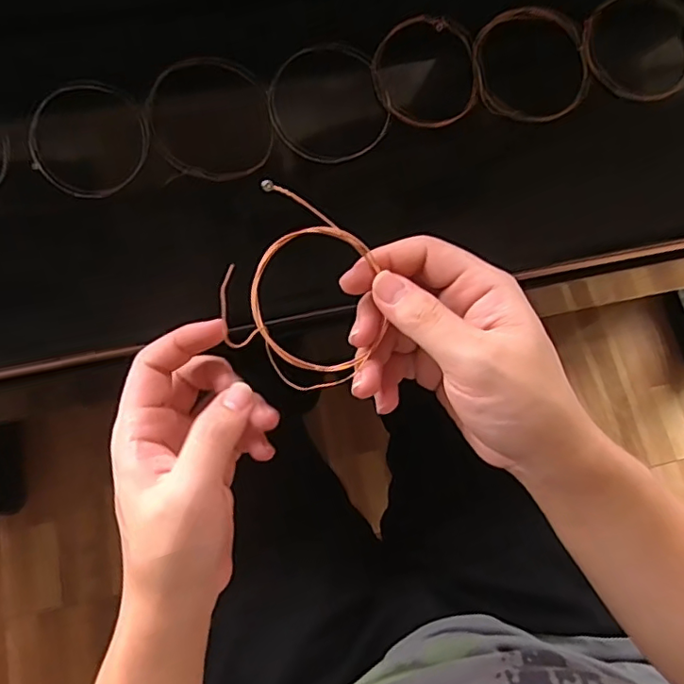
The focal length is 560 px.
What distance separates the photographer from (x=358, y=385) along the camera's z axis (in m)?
0.26

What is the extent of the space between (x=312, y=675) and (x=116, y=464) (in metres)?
0.25

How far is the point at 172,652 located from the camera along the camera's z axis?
253 millimetres

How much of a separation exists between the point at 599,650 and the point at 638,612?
0.12 m

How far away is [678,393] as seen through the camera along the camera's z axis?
105.8 centimetres

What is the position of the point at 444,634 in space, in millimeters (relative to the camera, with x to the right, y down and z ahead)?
(74, 209, 395)

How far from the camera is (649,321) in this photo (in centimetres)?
110.4

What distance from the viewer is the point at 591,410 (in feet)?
3.54

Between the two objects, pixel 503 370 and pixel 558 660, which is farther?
pixel 558 660

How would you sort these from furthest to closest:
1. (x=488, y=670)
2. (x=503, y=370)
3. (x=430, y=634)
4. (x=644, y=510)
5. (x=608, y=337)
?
1. (x=608, y=337)
2. (x=430, y=634)
3. (x=488, y=670)
4. (x=644, y=510)
5. (x=503, y=370)

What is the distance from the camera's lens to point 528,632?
1.316 feet

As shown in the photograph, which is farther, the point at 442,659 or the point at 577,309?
the point at 577,309

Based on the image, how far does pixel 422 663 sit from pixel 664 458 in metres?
0.86

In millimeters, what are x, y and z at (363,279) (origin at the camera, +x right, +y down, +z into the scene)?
(10, -28, 251)

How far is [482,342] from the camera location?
0.23m

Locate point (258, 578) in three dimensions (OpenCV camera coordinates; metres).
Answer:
(-0.067, 0.190, 0.447)

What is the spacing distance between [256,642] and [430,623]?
13.2 centimetres

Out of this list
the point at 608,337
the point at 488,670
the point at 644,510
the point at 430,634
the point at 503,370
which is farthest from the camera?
the point at 608,337

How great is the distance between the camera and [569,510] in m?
0.27

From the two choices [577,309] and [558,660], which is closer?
[558,660]

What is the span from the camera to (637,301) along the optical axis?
1119 mm

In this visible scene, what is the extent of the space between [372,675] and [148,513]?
225mm

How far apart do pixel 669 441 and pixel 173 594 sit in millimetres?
1051
